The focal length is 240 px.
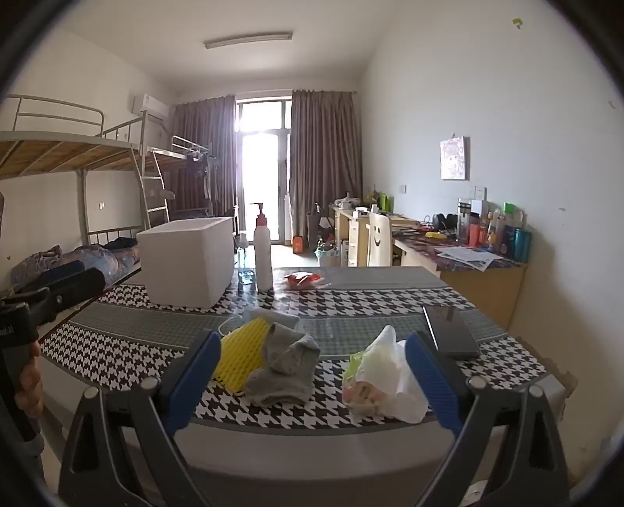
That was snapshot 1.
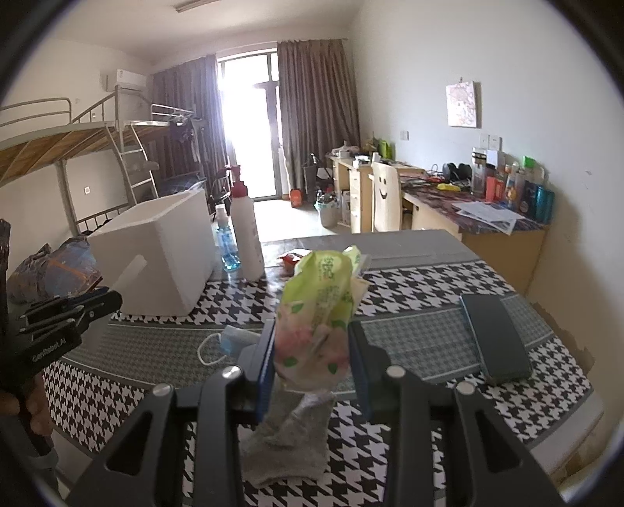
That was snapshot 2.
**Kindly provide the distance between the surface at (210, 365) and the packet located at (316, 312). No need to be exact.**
approx. 222 mm

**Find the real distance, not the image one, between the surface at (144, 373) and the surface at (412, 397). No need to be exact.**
approx. 332 mm

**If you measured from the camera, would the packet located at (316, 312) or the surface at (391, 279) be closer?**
the packet located at (316, 312)

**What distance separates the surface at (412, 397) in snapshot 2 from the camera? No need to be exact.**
approx. 61 mm

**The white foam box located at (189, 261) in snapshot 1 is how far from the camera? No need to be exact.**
approx. 435 mm

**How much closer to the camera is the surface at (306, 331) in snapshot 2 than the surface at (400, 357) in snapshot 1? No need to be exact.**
164 mm

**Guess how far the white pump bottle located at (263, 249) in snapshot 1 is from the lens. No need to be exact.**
approx. 533 mm

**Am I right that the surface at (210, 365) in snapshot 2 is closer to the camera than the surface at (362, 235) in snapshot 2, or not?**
yes

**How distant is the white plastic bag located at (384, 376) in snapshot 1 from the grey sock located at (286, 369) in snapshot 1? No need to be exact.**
approx. 117 mm

